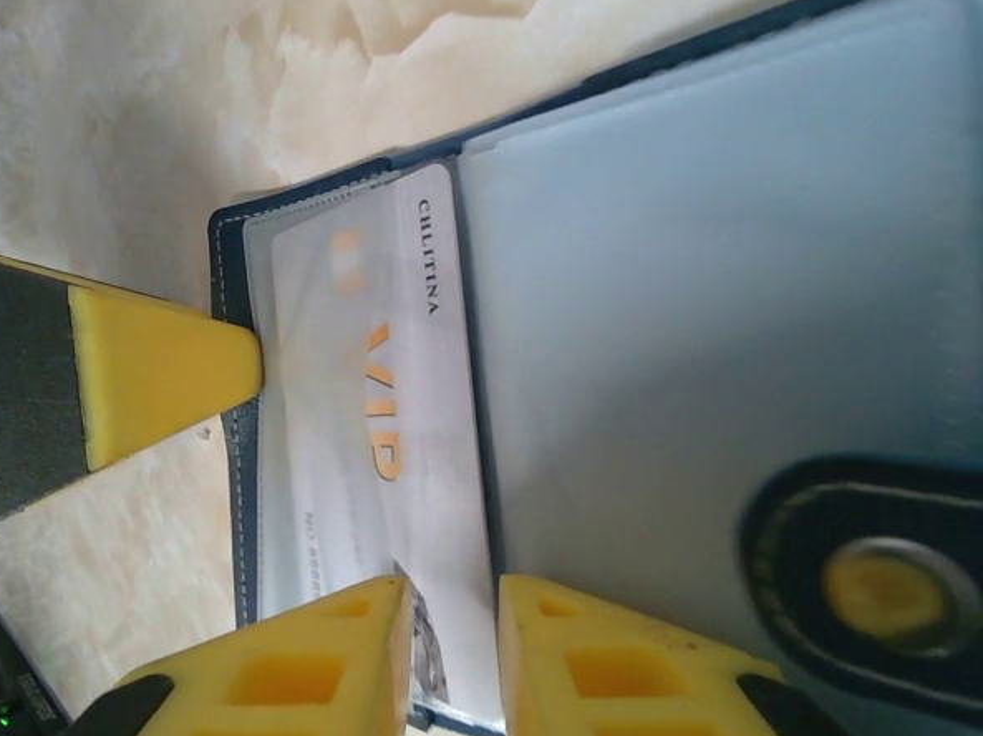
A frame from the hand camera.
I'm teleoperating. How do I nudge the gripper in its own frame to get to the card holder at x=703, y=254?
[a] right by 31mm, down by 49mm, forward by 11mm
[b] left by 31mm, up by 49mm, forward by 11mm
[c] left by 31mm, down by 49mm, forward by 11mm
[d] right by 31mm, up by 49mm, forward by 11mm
[d] right by 31mm, up by 49mm, forward by 11mm
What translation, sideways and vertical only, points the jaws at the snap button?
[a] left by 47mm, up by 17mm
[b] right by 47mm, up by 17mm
[b] right by 47mm, up by 17mm
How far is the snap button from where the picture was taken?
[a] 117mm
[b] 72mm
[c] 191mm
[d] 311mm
[b] 72mm
